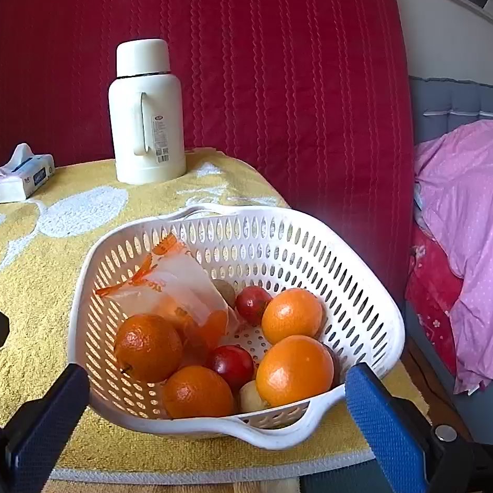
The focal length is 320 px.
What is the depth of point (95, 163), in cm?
60.0
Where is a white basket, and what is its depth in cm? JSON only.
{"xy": [276, 249], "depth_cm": 25.4}
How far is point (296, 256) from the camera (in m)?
0.242
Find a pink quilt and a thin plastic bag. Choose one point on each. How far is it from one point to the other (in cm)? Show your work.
Pink quilt: at (485, 212), depth ~ 72.4 cm
Thin plastic bag: at (170, 285), depth ~ 19.4 cm
Difference in the image plane ~ 90.7 cm
Depth difference = 72.4 - 19.4 = 53.0 cm
Total distance = sqrt(difference in the image plane**2 + depth difference**2) = sqrt(90.7**2 + 53.0**2) = 105.0 cm
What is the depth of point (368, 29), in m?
0.817
